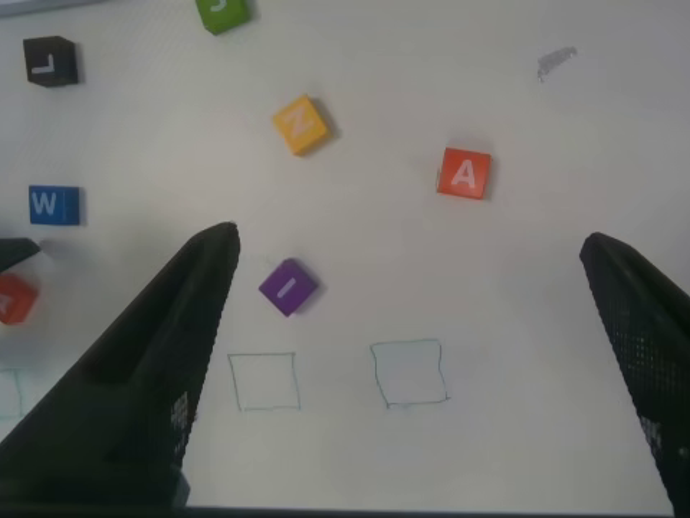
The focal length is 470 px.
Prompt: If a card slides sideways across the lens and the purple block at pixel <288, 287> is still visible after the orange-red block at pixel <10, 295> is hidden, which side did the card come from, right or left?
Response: Left

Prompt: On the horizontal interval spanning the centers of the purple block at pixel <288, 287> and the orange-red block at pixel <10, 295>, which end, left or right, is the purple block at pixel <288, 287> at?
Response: Right

